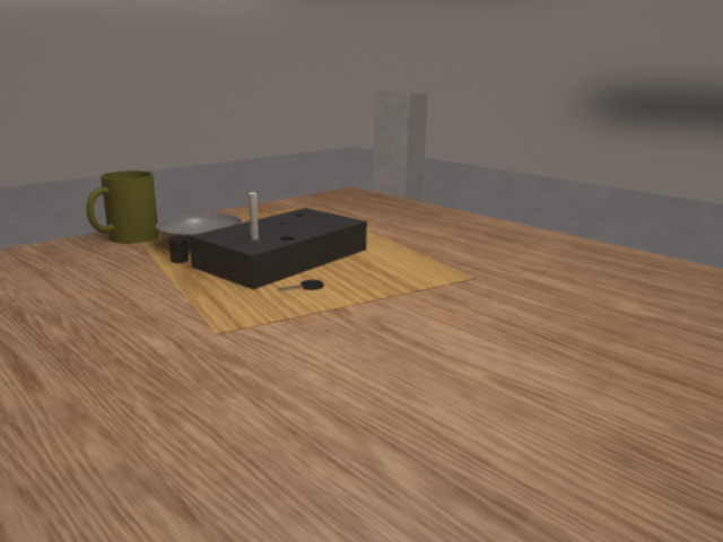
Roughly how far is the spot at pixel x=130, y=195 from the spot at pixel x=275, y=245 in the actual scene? roughly 27.0 centimetres
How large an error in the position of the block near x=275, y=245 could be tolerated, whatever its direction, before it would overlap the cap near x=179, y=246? roughly 2.3 centimetres
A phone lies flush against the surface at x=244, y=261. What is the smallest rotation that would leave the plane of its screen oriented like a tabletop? roughly 90°
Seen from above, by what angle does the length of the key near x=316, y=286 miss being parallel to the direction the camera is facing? roughly 64°
